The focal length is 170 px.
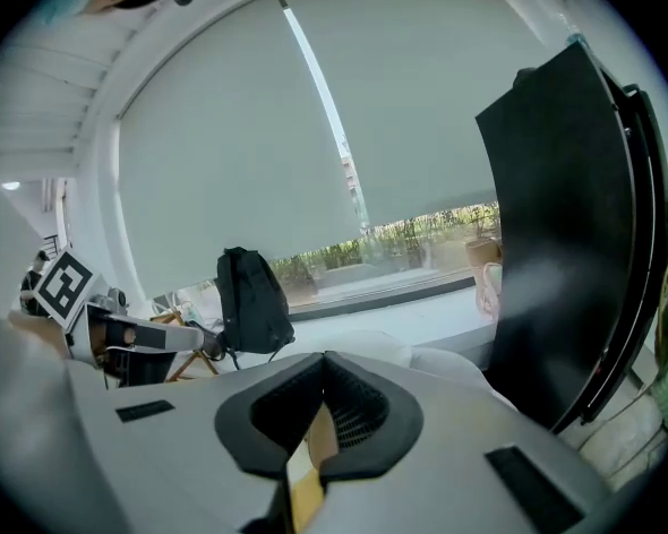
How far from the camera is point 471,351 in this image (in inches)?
19.94

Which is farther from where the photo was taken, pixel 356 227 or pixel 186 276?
pixel 186 276

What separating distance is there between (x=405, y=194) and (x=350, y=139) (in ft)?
1.000

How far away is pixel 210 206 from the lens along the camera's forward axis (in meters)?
0.728

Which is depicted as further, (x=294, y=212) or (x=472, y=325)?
(x=294, y=212)

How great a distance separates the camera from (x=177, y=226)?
77.9 centimetres

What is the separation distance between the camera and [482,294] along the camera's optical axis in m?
0.560

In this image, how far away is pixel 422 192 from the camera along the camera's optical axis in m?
0.598

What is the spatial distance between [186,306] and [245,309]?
0.503m

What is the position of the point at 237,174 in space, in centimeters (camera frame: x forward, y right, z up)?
(67.5, -45.3, 43.6)

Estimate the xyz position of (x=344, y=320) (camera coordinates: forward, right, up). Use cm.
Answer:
(81.0, 5.3, -26.3)

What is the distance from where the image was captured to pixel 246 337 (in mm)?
681

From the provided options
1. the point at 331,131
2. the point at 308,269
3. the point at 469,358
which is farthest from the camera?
the point at 308,269

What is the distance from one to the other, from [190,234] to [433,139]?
128.0cm

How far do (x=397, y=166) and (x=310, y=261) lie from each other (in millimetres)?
717

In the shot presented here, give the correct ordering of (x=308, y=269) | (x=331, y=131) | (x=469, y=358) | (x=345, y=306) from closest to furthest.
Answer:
(x=469, y=358) → (x=331, y=131) → (x=345, y=306) → (x=308, y=269)

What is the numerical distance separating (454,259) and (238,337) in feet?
4.131

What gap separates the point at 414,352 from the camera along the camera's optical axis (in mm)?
442

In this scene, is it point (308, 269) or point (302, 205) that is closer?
point (302, 205)

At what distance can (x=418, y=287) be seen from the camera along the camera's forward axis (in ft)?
2.646

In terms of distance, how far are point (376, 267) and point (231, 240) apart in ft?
2.723

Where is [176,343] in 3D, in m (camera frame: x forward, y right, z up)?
(0.119, -0.152, -0.075)

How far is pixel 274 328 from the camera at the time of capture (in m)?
0.676
